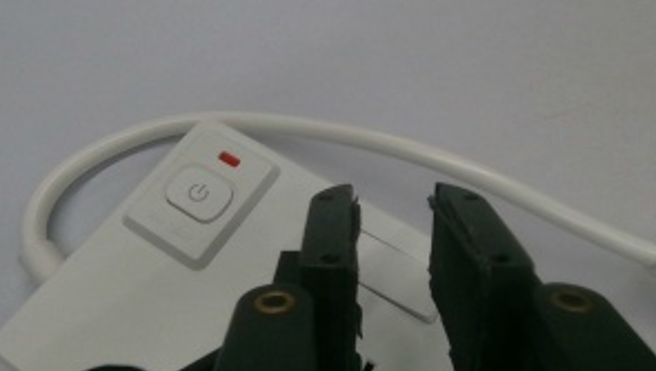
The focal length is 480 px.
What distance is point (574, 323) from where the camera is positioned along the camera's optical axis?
0.065m

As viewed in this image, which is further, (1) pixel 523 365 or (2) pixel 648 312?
(2) pixel 648 312

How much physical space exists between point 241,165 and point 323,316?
0.248ft

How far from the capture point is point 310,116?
7.38 inches

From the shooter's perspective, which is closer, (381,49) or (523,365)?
(523,365)

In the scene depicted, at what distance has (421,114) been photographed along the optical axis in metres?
0.189

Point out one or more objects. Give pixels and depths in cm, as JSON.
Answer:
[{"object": "switch", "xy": [196, 198], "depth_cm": 13.7}]

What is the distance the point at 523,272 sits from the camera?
7.3 centimetres

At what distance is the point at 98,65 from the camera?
19.9 centimetres

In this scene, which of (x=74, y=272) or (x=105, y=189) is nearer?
(x=74, y=272)

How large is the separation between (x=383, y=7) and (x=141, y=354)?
17.3 cm

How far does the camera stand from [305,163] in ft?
0.582

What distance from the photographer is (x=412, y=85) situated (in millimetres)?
196

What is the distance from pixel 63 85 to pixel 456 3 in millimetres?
172

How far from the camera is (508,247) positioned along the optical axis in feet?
0.253

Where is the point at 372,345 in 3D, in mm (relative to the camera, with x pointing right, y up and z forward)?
(11, -40, 119)

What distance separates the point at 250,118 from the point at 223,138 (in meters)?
0.025

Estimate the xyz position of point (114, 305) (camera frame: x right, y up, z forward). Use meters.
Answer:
(-0.055, -0.031, 0.124)
